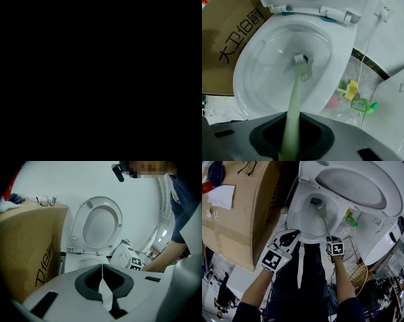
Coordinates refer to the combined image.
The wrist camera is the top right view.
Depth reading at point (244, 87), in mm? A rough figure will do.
approx. 177mm
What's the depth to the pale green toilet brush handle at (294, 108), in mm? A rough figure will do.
approx. 102mm
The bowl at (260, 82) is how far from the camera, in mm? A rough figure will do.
approx. 253mm
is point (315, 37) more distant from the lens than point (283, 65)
no
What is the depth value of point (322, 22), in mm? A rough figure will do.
approx. 157mm
